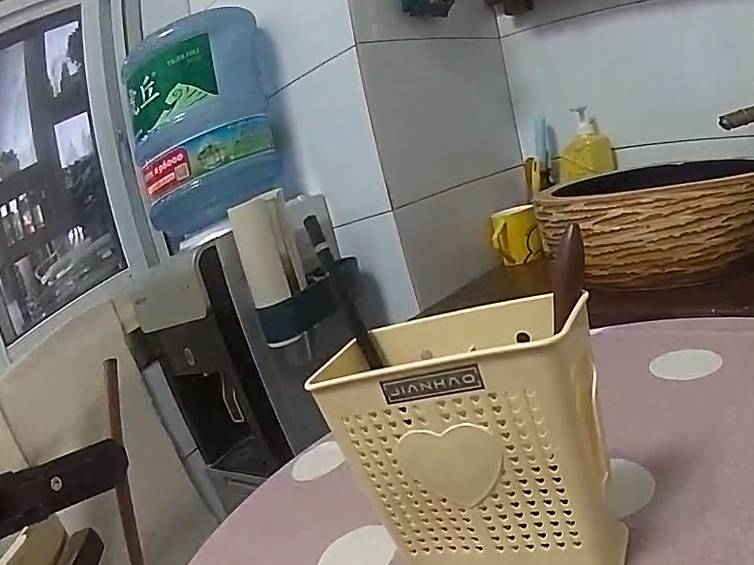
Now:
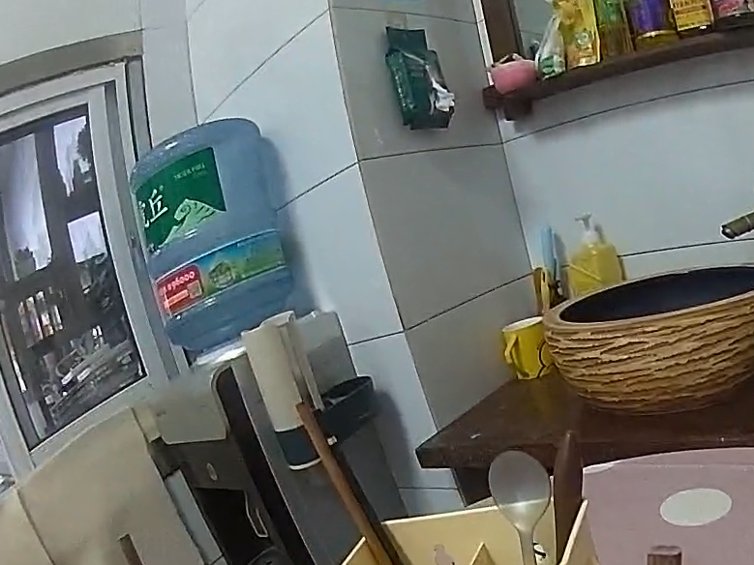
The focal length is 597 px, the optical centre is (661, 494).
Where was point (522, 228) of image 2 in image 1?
[515, 120]
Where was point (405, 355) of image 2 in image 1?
[392, 235]
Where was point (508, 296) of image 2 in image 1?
[498, 185]
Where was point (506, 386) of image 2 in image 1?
[492, 271]
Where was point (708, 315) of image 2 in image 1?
[703, 191]
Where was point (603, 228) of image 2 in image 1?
[598, 121]
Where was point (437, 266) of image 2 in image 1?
[428, 150]
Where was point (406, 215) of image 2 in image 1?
[400, 98]
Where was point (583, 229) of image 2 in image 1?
[577, 121]
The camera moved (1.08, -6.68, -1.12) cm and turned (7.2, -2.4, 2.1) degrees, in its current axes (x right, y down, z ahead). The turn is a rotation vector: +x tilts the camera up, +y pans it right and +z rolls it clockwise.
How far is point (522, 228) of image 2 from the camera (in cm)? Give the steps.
Same point in image 1: (515, 120)
Lens distortion: too large to triangulate
Estimated depth: about 114.8 cm
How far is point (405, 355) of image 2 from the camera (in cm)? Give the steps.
Same point in image 1: (392, 235)
Lens distortion: too large to triangulate
Estimated depth: about 91.3 cm
